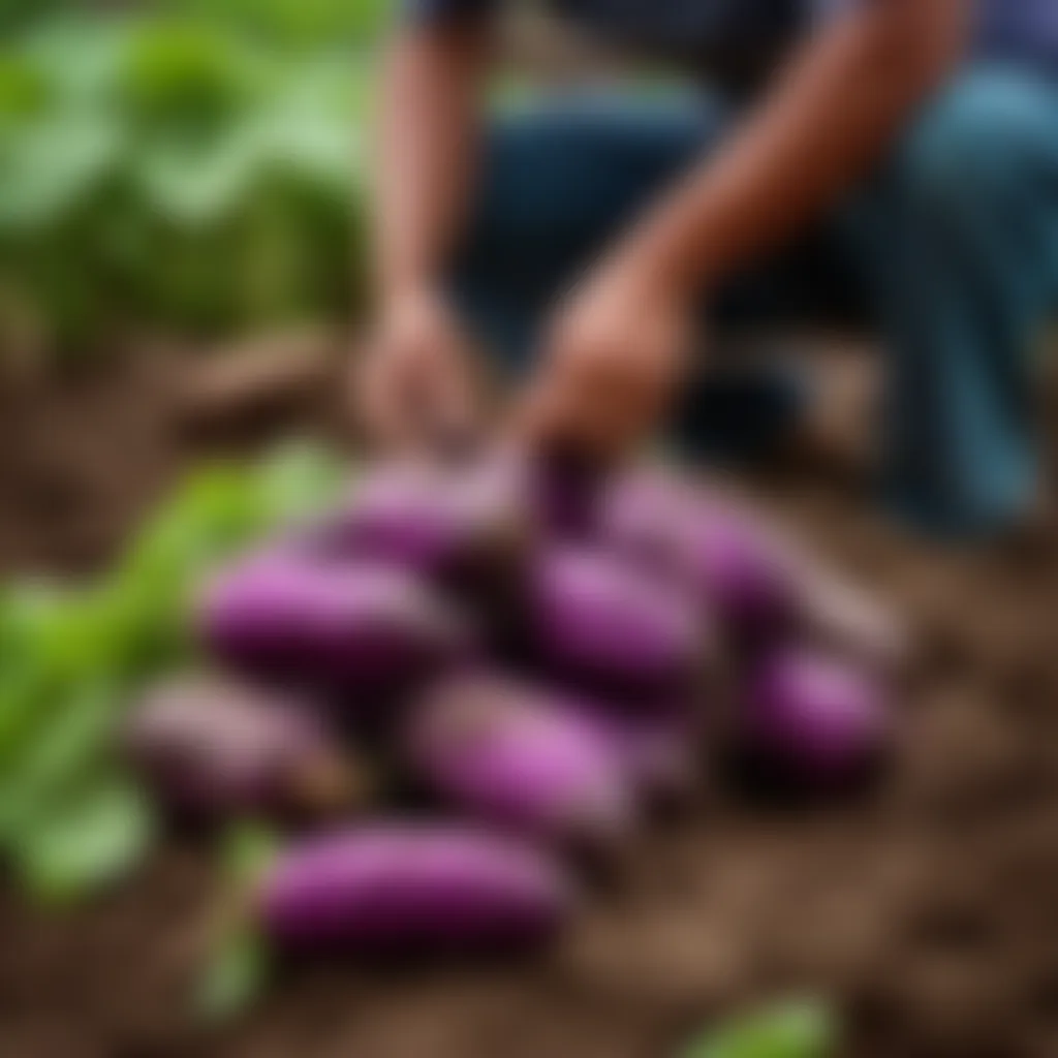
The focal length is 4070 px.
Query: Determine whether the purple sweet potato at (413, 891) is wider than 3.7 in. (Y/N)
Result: N
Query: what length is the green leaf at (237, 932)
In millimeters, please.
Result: 105 mm
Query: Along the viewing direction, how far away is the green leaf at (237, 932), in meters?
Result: 2.165 m
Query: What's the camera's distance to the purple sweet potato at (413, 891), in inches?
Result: 84.7 in
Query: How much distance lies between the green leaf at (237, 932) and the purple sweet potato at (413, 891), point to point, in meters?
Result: 0.098 m
